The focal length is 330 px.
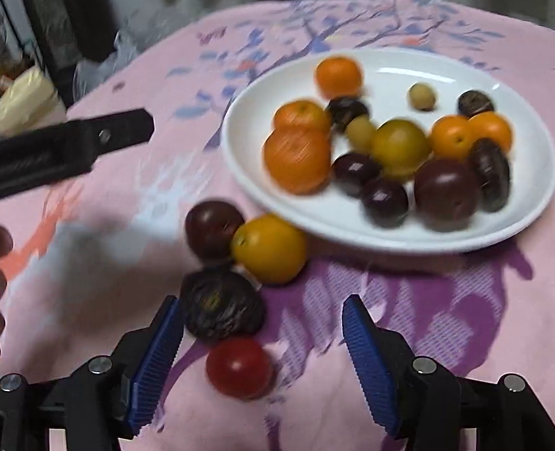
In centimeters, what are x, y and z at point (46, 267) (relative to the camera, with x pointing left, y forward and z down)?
(19.3, 22.4, 3.7)

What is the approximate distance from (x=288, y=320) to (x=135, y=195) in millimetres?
174

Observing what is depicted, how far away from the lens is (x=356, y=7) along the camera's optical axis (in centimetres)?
49.8

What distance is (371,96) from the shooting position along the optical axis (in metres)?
0.281

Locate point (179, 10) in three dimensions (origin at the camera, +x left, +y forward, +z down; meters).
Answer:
(0.410, 1.126, -0.914)

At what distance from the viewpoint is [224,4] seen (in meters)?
1.057

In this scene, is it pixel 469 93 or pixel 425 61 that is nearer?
pixel 469 93

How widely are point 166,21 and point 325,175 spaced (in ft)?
4.013

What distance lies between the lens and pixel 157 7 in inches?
45.66

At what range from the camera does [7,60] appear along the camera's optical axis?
150.3cm

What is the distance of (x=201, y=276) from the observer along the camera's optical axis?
170 millimetres

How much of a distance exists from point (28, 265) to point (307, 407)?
0.261 m

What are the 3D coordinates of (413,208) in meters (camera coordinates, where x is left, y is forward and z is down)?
(-0.084, 0.191, -0.010)

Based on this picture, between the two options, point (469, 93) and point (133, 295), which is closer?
point (133, 295)

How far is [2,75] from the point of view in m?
1.669

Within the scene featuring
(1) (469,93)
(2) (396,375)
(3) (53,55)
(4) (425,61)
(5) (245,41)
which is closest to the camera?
(2) (396,375)

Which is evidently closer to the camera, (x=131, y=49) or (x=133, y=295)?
(x=133, y=295)

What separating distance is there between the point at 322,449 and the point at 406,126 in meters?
0.188

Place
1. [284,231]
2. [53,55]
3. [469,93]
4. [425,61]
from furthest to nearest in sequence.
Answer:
[53,55]
[425,61]
[469,93]
[284,231]

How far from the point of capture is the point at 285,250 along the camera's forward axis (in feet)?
0.541

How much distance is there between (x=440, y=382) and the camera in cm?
6.8

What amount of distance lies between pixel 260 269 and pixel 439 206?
0.329ft

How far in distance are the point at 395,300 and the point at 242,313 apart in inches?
3.12
